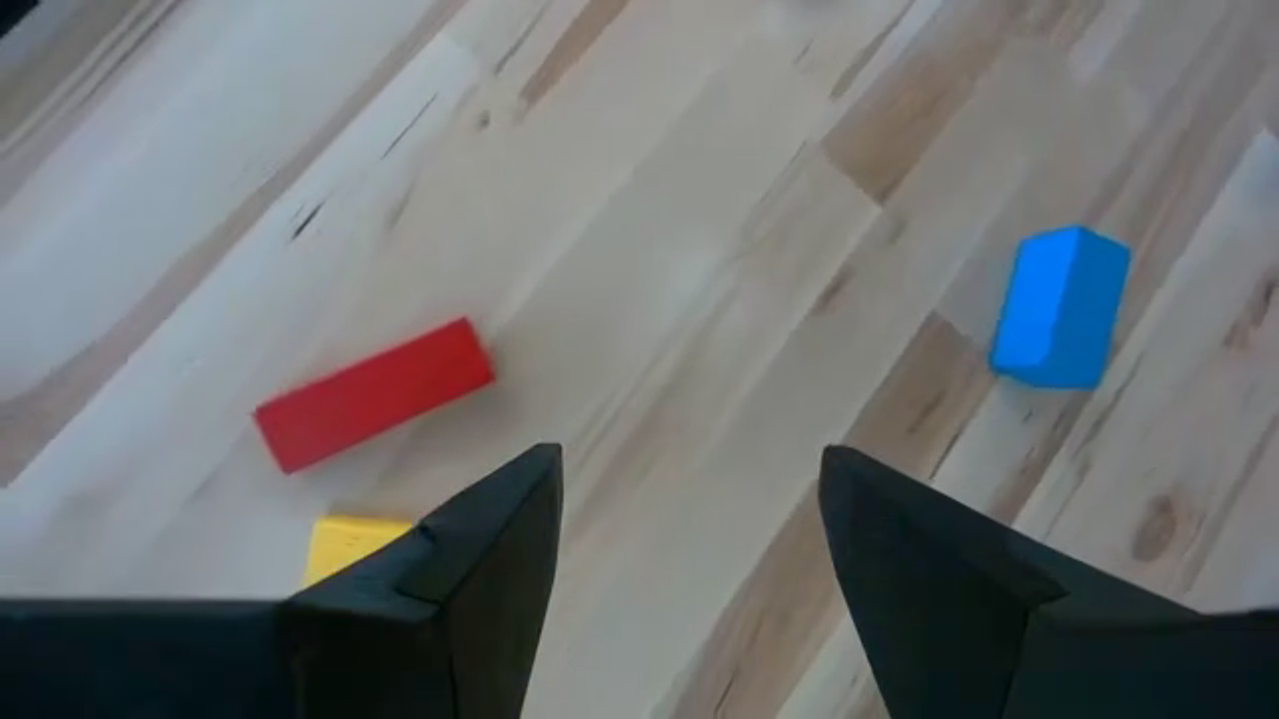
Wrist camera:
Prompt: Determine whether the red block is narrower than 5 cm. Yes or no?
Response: Yes

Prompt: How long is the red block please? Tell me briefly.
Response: close to 8 cm

